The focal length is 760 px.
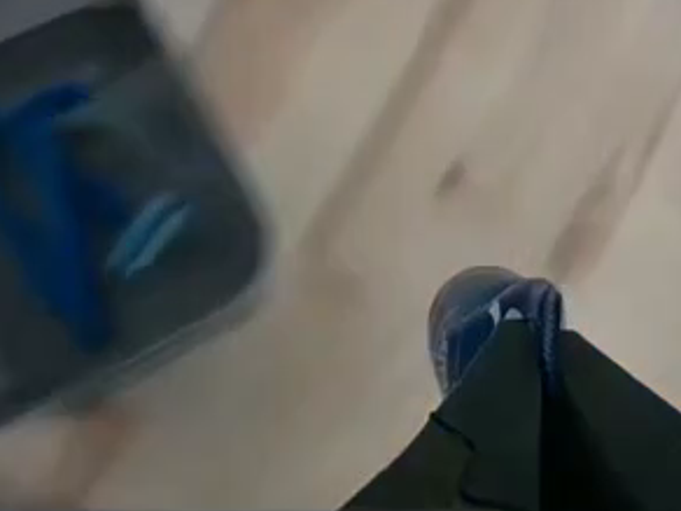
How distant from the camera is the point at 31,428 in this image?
35.2 cm

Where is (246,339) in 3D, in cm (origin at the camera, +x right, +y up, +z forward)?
(-4.1, -3.8, 35.6)

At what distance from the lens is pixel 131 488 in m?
0.344

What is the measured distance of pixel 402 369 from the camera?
1.148ft

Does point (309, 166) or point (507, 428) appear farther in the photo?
point (309, 166)

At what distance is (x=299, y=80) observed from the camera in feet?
1.258

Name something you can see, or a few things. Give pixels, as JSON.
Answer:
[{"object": "dark blue flat tube", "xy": [481, 318]}]

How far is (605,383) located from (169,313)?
29.2 cm

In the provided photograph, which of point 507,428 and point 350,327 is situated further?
point 350,327

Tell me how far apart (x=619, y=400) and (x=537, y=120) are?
12.47 inches

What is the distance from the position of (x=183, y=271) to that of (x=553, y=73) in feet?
0.682

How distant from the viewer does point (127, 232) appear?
361 mm

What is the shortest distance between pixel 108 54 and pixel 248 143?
82mm

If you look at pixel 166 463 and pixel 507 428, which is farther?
pixel 166 463

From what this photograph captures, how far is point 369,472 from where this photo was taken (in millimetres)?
341

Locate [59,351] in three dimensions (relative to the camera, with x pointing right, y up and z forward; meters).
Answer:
(-0.120, -0.041, 0.354)

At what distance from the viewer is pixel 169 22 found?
0.393 m

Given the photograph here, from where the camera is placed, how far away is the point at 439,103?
378 millimetres
